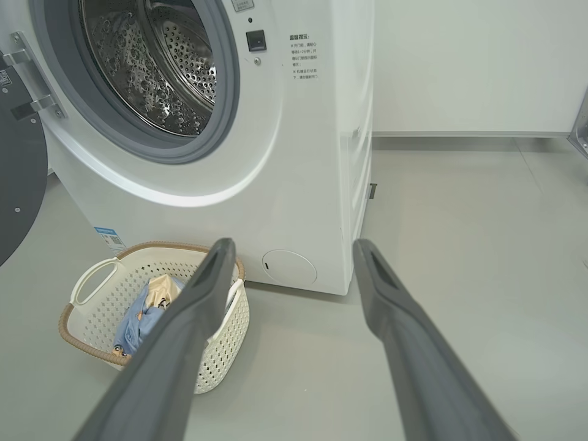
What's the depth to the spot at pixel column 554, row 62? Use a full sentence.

From where the picture was taken, the spot at pixel column 554, row 62 is about 78.5 cm away.

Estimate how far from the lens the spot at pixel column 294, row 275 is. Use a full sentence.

From the lens, the spot at pixel column 294, row 275 is about 53.7 cm away.

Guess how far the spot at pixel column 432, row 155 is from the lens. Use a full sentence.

Measured from the camera, the spot at pixel column 432, row 155 is 96.9 cm away.

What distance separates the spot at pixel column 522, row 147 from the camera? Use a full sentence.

Along the camera's viewing axis, the spot at pixel column 522, row 147 is 94.3 cm out.

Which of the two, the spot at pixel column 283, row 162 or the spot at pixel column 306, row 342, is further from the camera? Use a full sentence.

As for the spot at pixel column 283, row 162 and the spot at pixel column 306, row 342, the farther away is the spot at pixel column 306, row 342.

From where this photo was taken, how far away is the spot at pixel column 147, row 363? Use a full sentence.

The picture puts the spot at pixel column 147, row 363 at a depth of 6.0 cm.

